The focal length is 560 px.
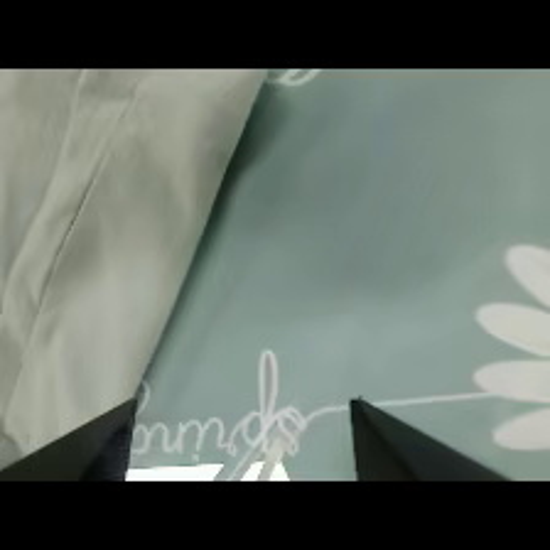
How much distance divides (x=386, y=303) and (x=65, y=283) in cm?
15.0

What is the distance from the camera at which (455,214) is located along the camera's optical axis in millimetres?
181

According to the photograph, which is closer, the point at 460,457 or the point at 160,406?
the point at 460,457

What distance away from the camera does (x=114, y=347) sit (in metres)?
0.264

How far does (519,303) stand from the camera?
18.2 centimetres

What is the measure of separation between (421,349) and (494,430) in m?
0.039

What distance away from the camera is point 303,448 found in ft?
0.787

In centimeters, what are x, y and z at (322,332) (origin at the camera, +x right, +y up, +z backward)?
(3.2, -1.0, -21.6)

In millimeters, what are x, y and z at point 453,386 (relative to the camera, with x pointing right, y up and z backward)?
(77, -29, -201)

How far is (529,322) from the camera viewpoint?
0.183m

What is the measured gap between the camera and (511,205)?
0.568 feet

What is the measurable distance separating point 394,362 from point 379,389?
0.043ft

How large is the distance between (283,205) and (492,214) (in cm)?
6.9

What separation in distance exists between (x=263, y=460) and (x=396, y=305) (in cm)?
9.8

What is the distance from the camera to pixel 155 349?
0.844ft

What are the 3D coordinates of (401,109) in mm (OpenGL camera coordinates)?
(51, 61, -176)

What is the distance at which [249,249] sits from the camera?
0.217 metres

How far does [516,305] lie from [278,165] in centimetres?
9.2

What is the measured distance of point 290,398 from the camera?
9.22 inches

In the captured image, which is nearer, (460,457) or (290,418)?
(460,457)
